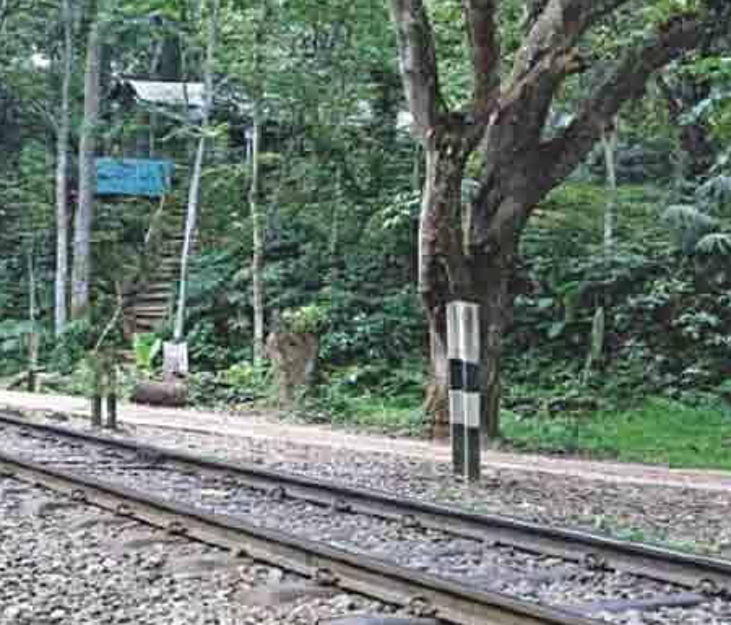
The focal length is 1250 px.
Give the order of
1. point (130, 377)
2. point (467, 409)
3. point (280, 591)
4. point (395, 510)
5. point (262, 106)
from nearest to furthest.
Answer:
point (280, 591) → point (395, 510) → point (467, 409) → point (130, 377) → point (262, 106)

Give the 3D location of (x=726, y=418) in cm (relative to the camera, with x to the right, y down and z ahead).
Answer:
(498, 145, 1716)

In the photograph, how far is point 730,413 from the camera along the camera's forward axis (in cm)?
1736

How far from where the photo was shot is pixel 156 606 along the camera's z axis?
18.2 feet

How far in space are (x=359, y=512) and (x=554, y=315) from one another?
12945mm

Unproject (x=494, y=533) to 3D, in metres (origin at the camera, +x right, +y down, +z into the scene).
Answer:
(0.76, 1.31, 7.40)

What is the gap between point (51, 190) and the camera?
30.1 m

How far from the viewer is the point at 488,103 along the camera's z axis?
1262cm

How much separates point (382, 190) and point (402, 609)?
66.1ft

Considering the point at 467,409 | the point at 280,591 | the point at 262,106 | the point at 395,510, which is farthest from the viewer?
the point at 262,106

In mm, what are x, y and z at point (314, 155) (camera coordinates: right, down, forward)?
(-1040, -3209, 25404)

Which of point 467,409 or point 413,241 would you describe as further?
point 413,241

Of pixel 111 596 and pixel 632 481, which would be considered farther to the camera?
pixel 632 481

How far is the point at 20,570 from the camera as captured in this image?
6.30 metres

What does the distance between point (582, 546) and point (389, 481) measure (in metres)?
3.50

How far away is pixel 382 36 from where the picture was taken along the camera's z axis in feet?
80.5

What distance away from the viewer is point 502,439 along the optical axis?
47.3 ft

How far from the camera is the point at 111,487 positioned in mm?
8319

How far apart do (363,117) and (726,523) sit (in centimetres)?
1806

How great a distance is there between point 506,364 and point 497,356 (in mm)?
6974

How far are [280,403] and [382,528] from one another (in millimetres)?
10529

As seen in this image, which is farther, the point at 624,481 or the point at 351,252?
the point at 351,252

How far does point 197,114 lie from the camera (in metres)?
28.5
